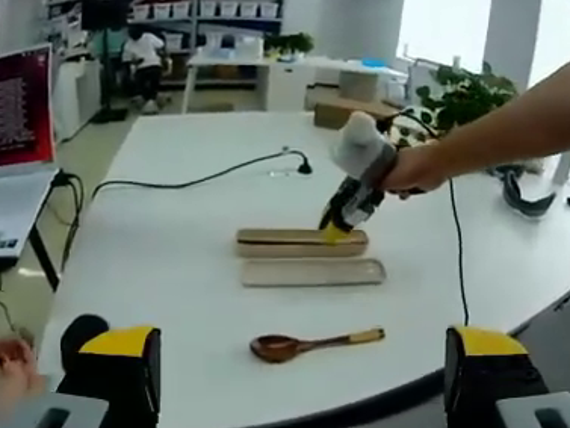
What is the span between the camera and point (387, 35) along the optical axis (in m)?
4.564

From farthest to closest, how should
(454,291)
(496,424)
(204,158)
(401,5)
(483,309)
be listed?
(401,5) > (204,158) > (454,291) > (483,309) > (496,424)

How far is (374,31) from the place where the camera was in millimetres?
4910

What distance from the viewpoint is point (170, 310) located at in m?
0.431

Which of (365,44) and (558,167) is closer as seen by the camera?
(558,167)

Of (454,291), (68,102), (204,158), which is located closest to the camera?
(454,291)

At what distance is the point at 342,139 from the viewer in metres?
0.377

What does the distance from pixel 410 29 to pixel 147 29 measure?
14.757ft

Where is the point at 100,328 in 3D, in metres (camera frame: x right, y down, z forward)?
(-0.252, 0.159, 0.364)

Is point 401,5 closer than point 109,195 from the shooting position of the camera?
No

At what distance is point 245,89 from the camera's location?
4599 millimetres

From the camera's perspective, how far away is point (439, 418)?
0.296 metres

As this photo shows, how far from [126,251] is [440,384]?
54.1cm

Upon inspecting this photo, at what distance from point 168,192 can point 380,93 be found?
3.195m

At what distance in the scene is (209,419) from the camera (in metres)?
0.300

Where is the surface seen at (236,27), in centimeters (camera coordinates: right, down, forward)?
(-94.0, -327.3, 499.1)

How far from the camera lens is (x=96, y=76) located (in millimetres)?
3640

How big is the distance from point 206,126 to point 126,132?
2.681 m

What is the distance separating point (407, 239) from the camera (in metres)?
0.605

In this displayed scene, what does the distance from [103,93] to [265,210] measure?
4.424 metres

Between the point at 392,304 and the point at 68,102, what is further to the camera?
the point at 68,102

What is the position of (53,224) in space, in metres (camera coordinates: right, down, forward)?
(-1.683, 0.117, 1.881)

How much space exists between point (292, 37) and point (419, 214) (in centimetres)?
333.4
